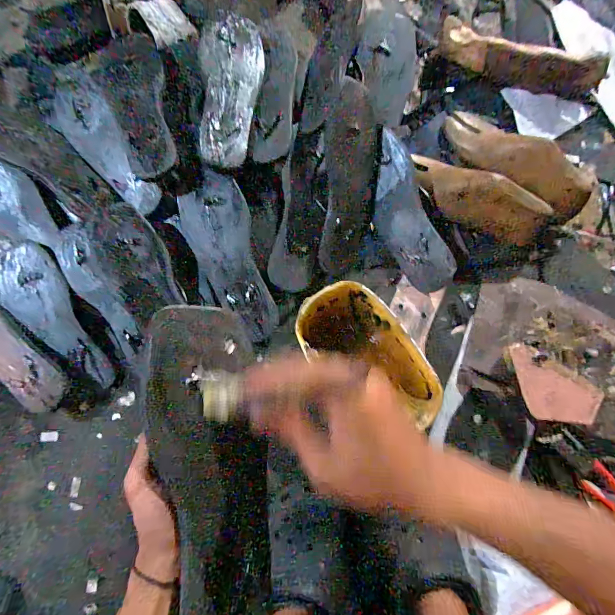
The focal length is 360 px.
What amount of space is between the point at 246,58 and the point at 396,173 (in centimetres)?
29.0

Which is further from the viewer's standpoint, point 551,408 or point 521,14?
point 521,14

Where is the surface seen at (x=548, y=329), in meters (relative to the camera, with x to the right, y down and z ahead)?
(0.335, 0.031, 0.500)

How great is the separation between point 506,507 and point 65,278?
0.690 metres

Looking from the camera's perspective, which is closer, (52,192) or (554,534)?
(554,534)

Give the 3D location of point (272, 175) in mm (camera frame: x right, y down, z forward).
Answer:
(-51, -193, 525)

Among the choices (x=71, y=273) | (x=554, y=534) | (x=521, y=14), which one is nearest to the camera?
(x=554, y=534)

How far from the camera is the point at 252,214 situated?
1.704 feet

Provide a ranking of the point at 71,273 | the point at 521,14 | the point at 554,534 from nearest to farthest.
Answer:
the point at 554,534, the point at 71,273, the point at 521,14

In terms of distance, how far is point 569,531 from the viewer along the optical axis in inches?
18.03

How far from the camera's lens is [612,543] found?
456mm

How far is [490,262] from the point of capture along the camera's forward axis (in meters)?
0.520

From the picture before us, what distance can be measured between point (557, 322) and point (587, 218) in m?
0.198

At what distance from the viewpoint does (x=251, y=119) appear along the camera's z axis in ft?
1.729

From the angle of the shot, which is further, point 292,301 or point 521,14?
point 521,14

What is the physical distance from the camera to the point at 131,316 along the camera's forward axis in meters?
0.494

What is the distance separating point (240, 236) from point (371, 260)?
0.195m

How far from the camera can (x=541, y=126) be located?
0.599 m

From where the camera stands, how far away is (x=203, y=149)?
0.517 m

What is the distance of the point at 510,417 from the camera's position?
0.476 m

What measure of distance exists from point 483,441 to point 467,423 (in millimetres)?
30

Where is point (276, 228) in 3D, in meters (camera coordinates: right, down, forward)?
(-0.046, -0.116, 0.524)

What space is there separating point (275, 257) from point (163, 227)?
16.1 centimetres
